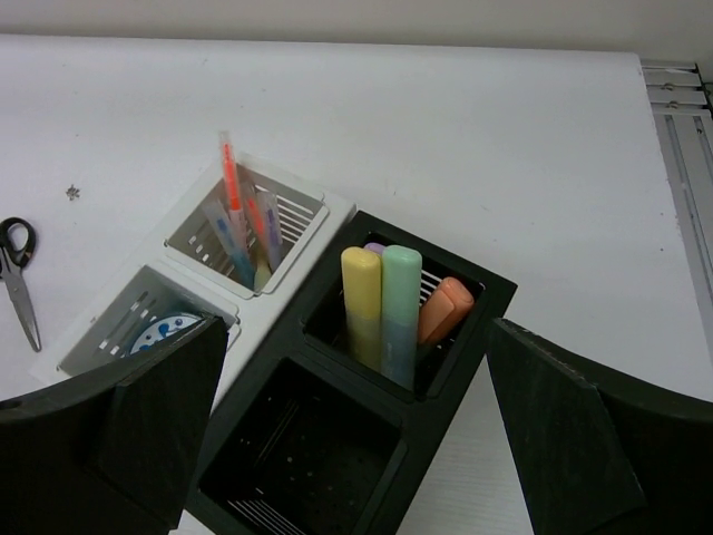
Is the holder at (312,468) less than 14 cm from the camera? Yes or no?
No.

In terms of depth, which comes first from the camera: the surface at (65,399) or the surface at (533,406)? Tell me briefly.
The surface at (65,399).

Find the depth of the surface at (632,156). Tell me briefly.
Estimated at 44 cm.

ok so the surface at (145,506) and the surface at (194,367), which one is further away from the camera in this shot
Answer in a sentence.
My answer is the surface at (194,367).

